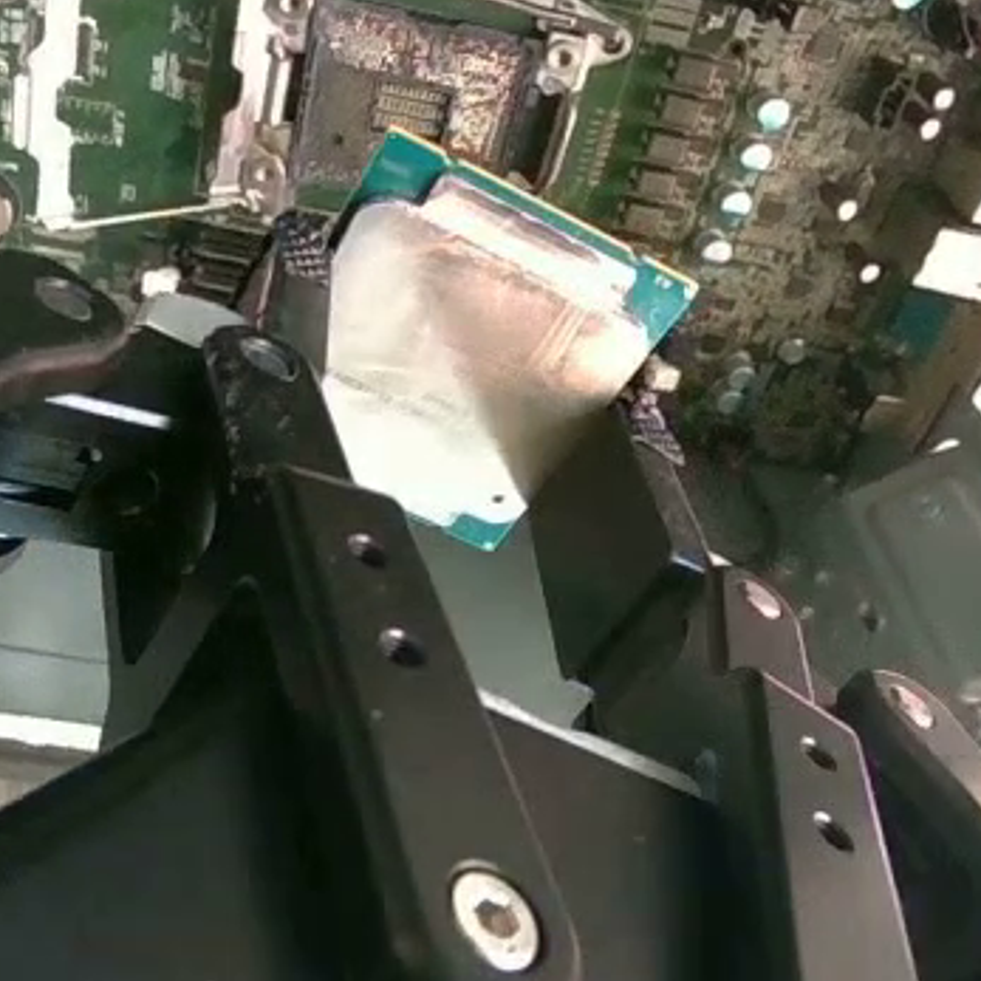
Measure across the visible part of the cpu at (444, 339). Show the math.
Physical size ≈ 3.9 cm
Edges: (328, 277), (582, 413)
Size in pixels = sqrt((582 - 328)^2 + (413 - 277)^2) = 288 px
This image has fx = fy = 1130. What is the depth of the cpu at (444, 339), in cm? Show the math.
Depth = focal length * physical size / size in pixels = 1130 * 3.9 / 288 = 15.3 cm
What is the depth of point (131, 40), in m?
0.289
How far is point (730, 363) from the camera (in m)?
0.338
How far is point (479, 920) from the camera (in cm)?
6.1
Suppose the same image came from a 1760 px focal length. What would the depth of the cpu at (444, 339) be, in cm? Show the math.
Depth = focal length * physical size / size in pixels = 1760 * 3.9 / 288 = 23.8 cm
